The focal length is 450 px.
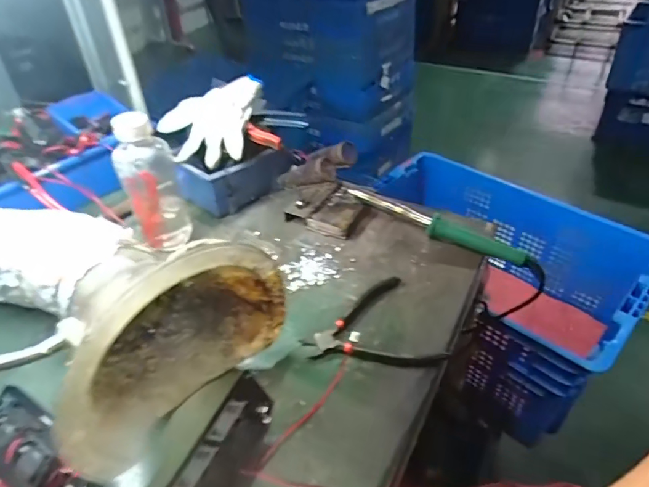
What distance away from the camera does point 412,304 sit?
1.786 feet

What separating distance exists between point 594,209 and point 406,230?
6.521 ft

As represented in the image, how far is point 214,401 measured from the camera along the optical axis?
1.458 feet

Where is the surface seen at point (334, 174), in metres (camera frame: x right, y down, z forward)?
(0.013, -0.094, 0.623)

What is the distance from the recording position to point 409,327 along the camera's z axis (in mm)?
519

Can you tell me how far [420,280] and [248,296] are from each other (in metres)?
0.233

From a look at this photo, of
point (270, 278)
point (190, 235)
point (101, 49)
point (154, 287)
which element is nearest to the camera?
point (154, 287)

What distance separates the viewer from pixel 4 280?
0.482m

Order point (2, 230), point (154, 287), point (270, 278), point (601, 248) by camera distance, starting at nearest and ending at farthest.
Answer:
point (154, 287), point (270, 278), point (2, 230), point (601, 248)

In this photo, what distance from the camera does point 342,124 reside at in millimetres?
1822

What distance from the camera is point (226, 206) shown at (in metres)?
0.693

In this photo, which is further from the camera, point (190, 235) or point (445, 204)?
point (445, 204)

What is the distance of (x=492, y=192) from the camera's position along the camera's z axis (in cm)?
112.2

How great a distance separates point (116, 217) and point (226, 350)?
1.080 ft

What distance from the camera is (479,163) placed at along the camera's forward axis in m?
2.762

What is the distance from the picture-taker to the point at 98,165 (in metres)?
0.706

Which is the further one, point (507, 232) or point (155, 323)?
point (507, 232)

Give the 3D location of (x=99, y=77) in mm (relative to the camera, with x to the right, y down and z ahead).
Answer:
(-438, -322, 883)

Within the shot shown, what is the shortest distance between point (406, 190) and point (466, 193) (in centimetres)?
15.2

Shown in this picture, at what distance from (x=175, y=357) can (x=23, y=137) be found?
51.9 centimetres

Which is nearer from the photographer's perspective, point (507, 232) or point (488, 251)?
point (488, 251)

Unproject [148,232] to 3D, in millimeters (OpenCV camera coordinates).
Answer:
(-242, -15, 625)

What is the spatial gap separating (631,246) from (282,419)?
96.4cm
